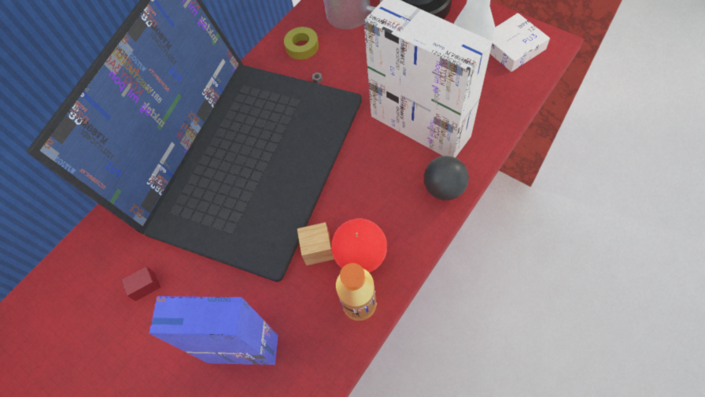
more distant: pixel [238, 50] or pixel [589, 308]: pixel [589, 308]
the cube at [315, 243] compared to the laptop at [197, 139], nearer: the cube
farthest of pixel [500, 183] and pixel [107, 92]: pixel [500, 183]
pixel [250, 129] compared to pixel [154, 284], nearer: pixel [154, 284]
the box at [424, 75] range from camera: 26.9 inches
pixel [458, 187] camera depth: 28.8 inches
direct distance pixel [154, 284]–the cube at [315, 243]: 9.5 inches
